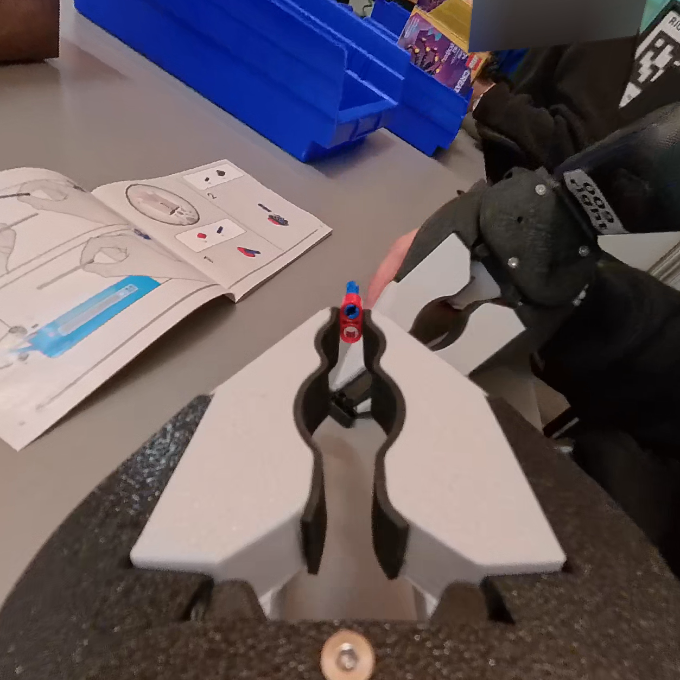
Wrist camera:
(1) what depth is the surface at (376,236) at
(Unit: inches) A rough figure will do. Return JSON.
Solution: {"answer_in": 15}
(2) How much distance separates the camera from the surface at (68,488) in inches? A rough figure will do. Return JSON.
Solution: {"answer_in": 6}
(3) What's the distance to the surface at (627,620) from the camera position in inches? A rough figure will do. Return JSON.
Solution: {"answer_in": 2}
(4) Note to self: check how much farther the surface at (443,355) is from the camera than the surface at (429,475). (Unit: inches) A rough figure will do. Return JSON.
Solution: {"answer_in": 6}
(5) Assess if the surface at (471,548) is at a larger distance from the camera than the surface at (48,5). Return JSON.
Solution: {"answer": false}
